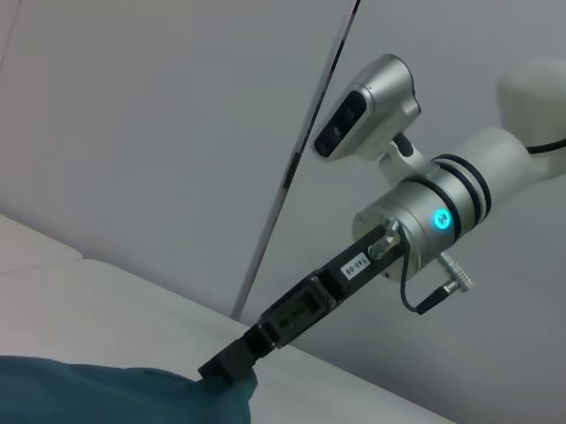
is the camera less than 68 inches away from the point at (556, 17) yes
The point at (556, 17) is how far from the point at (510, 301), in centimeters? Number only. 29.5
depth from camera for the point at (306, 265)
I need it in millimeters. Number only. 840
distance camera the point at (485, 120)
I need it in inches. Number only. 31.4
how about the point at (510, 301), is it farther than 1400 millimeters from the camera no
